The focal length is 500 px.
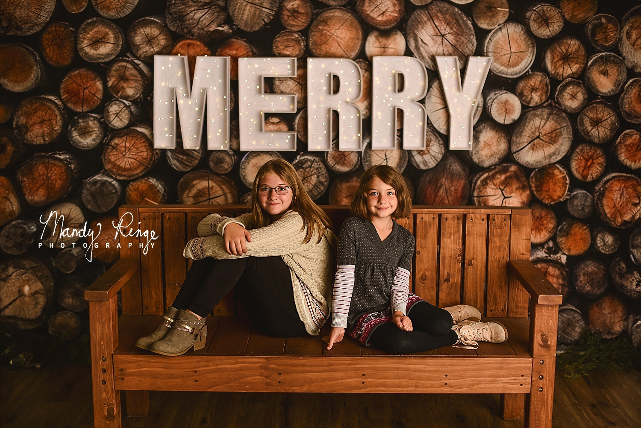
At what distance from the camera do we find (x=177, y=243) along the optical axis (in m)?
2.37

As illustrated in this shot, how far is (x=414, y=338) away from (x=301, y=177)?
113 centimetres

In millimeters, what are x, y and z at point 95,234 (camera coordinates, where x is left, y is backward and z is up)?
(1246, -2783, -111)

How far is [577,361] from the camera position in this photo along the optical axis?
8.89 feet

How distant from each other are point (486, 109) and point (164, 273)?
1.84m

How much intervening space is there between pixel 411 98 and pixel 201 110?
110cm

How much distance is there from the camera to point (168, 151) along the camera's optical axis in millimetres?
2689

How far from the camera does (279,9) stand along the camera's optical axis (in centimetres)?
260

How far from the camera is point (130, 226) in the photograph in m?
2.35

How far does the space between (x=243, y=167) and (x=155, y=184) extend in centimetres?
49

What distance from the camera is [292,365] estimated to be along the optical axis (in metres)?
1.94

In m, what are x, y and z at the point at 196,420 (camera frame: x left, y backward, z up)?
(0.55, -2.24, -0.92)

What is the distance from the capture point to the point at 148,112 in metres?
2.66

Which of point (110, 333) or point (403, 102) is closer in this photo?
point (110, 333)

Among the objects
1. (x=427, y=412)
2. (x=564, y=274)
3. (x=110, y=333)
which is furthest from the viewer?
(x=564, y=274)

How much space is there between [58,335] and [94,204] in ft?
2.57

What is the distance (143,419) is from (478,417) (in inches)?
60.0

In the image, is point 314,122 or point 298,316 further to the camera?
point 314,122

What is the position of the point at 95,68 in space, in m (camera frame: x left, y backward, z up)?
(1.18, -2.64, 0.76)

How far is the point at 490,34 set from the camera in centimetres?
260

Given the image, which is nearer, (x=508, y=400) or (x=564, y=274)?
(x=508, y=400)

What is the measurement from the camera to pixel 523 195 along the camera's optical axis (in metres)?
2.73

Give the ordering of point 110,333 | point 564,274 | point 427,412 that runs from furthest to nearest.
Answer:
point 564,274 → point 427,412 → point 110,333
